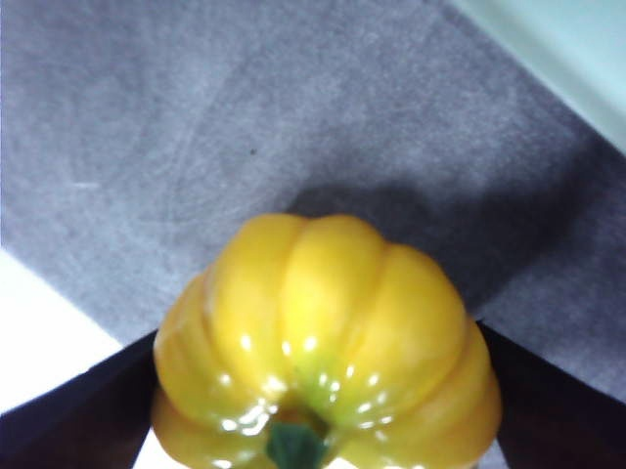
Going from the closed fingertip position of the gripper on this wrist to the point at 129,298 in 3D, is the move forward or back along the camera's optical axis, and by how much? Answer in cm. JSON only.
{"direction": "forward", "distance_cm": 3.0}

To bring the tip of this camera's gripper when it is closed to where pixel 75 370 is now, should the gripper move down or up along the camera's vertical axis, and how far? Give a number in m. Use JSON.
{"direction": "down", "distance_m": 0.023}

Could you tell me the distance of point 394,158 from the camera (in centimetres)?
11.9

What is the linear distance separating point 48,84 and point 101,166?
0.028m

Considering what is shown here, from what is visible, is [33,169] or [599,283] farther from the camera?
[33,169]

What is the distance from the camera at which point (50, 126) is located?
139mm

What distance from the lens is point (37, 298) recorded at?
16.2 centimetres

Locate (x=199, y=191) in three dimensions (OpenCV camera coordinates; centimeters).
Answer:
(-3.7, -1.3, 13.4)

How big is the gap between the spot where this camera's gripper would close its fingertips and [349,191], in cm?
4.2

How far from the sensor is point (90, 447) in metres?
0.085

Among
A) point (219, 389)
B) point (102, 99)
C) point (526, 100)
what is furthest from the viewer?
point (102, 99)

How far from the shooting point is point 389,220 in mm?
125

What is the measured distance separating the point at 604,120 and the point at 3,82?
161 millimetres

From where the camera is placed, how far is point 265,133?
0.409ft

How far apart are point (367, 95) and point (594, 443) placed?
0.089m

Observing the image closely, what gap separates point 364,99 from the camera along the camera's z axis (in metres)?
0.116

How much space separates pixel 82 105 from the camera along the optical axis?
134mm

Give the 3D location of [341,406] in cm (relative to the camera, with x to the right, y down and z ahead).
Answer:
(0.4, 3.1, 7.8)

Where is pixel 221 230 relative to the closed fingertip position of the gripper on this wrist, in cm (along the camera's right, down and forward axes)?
(-3.2, -3.1, 1.4)

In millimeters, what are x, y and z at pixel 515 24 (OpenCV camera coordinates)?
(27, -29, 61)

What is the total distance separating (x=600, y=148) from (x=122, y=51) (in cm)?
13.0

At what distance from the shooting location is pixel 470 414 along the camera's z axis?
83 mm

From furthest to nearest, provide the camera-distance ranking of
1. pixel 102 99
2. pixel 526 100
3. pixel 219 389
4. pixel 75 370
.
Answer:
pixel 75 370 > pixel 102 99 > pixel 526 100 > pixel 219 389

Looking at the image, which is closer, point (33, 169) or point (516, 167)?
point (516, 167)

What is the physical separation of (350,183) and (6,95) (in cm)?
11.2

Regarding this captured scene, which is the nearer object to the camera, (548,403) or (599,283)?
(548,403)

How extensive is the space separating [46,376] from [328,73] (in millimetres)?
158
